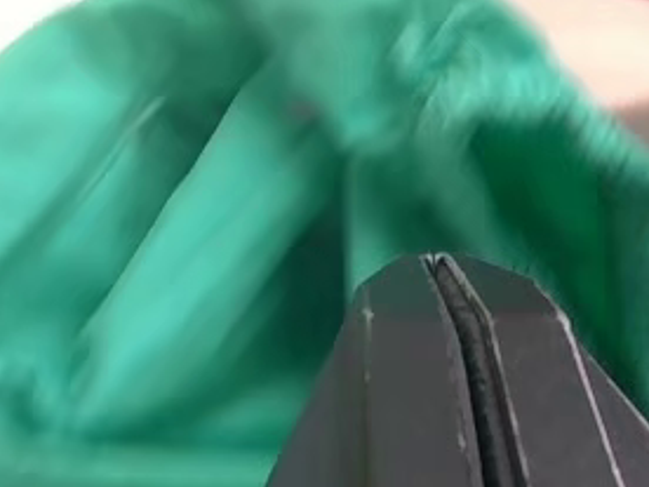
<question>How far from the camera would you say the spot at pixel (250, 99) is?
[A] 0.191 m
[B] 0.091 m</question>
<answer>A</answer>
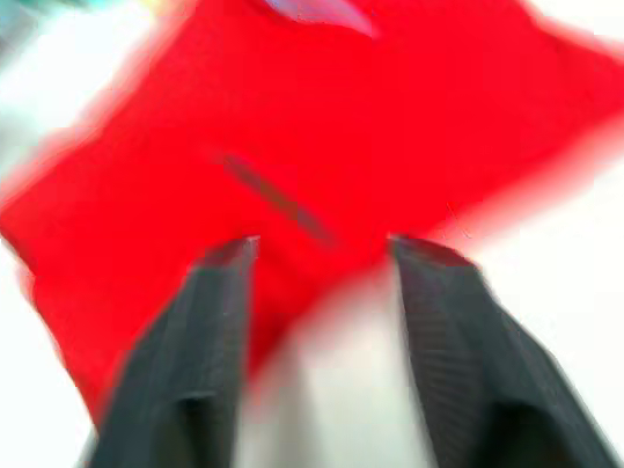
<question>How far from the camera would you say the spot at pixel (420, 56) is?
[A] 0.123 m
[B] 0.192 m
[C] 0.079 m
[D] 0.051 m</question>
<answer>B</answer>
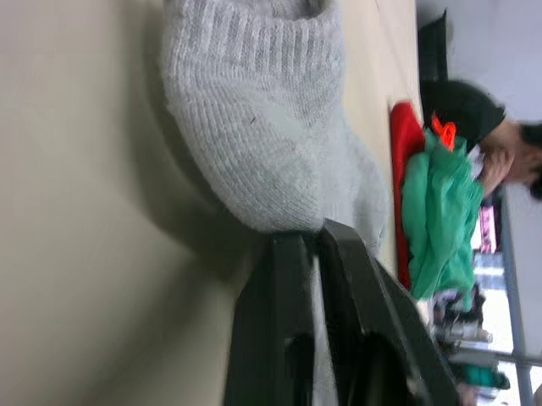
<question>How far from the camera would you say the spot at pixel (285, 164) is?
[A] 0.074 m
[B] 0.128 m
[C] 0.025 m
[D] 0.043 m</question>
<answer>A</answer>
